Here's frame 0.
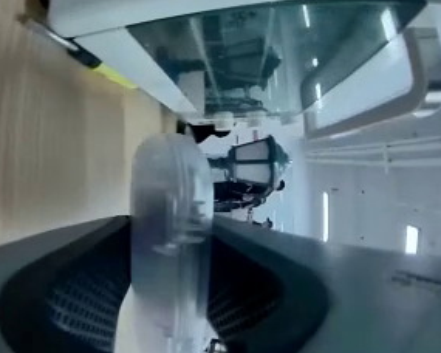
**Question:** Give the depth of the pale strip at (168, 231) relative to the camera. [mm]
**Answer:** Approx. 94 mm

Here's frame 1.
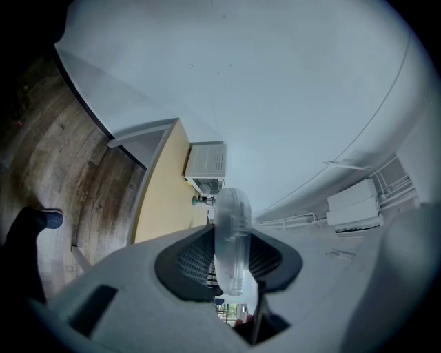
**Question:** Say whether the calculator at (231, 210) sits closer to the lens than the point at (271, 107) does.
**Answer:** Yes

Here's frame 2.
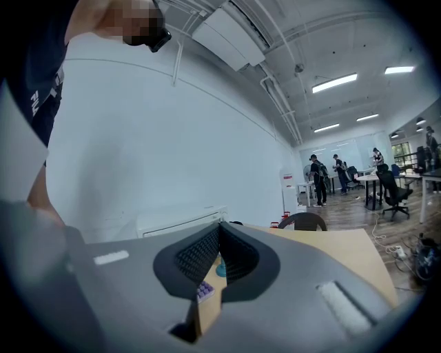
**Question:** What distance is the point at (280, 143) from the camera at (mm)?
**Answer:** Approx. 2520 mm

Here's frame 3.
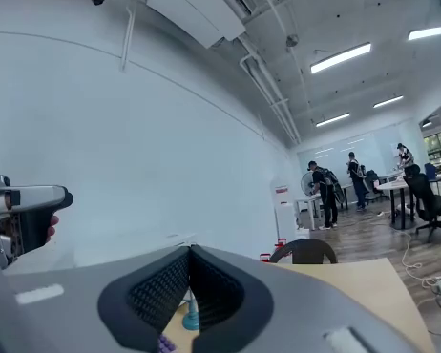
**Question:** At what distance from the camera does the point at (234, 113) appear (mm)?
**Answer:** Approx. 1876 mm

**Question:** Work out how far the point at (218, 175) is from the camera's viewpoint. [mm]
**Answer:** Approx. 1234 mm

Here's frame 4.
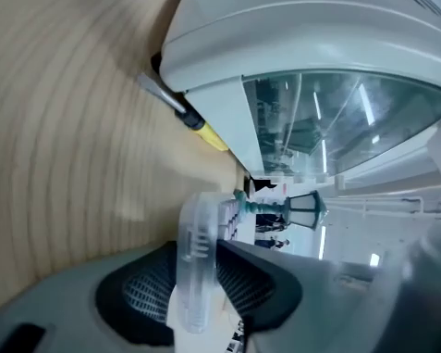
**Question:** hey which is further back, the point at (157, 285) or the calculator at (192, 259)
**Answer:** The calculator at (192, 259)

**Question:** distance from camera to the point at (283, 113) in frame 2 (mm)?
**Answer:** Approx. 2208 mm

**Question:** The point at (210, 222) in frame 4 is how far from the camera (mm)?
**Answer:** Approx. 90 mm

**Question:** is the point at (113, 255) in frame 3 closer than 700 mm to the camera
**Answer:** Yes

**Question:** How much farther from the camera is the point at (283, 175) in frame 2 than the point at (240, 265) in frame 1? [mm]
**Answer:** 2003 mm

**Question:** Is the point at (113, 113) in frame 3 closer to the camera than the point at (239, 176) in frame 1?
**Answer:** Yes

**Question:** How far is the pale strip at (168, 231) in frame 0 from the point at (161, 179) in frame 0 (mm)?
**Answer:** Approx. 21 mm

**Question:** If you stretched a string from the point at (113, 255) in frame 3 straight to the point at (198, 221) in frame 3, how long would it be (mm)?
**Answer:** Approx. 612 mm

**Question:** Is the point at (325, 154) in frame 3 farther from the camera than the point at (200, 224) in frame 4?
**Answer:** Yes

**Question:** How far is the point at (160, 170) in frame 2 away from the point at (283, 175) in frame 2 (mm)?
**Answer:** Approx. 2286 mm

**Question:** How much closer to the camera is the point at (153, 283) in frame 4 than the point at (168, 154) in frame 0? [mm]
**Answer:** 35 mm

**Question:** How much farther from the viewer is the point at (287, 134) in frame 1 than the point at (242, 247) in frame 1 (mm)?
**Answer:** Approx. 505 mm

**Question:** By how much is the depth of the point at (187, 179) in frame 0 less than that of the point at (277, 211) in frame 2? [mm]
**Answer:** 1641 mm

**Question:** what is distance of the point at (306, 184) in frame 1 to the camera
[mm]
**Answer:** Approx. 1191 mm

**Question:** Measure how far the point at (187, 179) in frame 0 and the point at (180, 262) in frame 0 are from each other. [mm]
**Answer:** Approx. 34 mm

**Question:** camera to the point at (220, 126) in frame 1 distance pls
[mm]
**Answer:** Approx. 594 mm

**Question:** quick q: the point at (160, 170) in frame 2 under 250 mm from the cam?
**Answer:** No

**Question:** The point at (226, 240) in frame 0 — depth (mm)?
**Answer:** Approx. 91 mm

